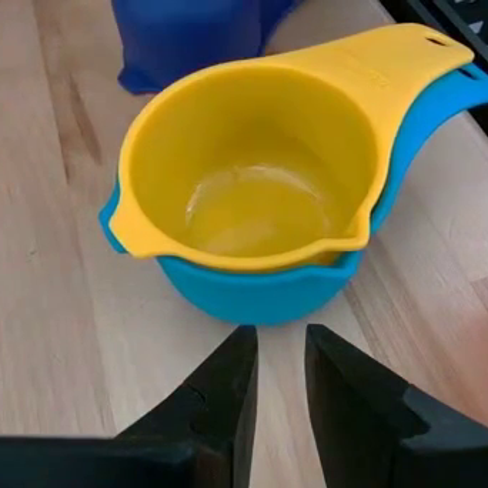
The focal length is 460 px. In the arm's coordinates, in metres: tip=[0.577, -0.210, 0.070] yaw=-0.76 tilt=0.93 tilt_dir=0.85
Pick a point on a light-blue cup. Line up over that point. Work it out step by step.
Light-blue cup: at (260, 287)
Spot straight below the gripper: (276, 409)
Error right in the picture ≈ -0.004 m
Error up in the picture ≈ 0.020 m
Picture right, in the arm's axes = (cos(yaw), sin(yaw)) = (cos(-0.76), sin(-0.76)) = (0.725, -0.689)
Picture up, in the arm's axes = (-sin(yaw), cos(yaw)) = (0.689, 0.725)
Move = error right · picture right + error up · picture up = -0.004 · (0.725, -0.689) + 0.020 · (0.689, 0.725) = (0.011, 0.017) m
New position = tip + move = (0.577, -0.210) + (0.011, 0.017) = (0.588, -0.193) m
Distance to move = √(0.011² + 0.017²) = 0.02025 m
Lined up already (within 0.02 m)? 0.02025 ≥ 0.02, so no
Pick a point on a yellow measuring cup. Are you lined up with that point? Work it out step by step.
Yellow measuring cup: at (246, 159)
Spot straight below the gripper: (276, 409)
Error right in the picture ≈ -0.007 m
Error up in the picture ≈ 0.091 m
Picture right, in the arm's axes = (cos(yaw), sin(yaw)) = (cos(-0.76), sin(-0.76)) = (0.725, -0.689)
Picture up, in the arm's axes = (-sin(yaw), cos(yaw)) = (0.689, 0.725)
Move = error right · picture right + error up · picture up = -0.007 · (0.725, -0.689) + 0.091 · (0.689, 0.725) = (0.058, 0.071) m
New position = tip + move = (0.577, -0.210) + (0.058, 0.071) = (0.635, -0.139) m
Distance to move = √(0.058² + 0.071²) = 0.092 m
Lined up (within 0.02 m)? 0.092 ≥ 0.02, so no
